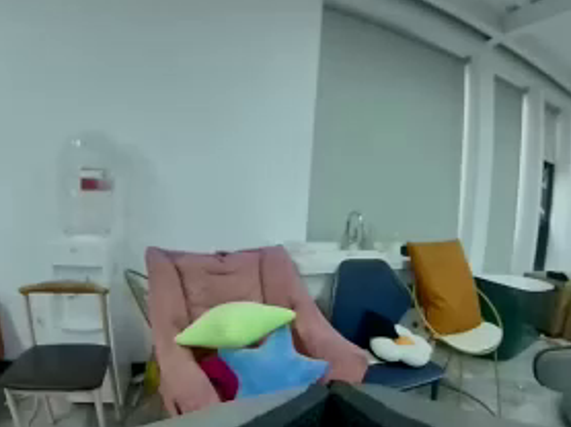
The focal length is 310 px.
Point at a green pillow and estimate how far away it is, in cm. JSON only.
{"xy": [237, 323], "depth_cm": 91.0}
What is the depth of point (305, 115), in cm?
187.0
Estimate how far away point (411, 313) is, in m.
1.554
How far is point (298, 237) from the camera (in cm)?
192.6
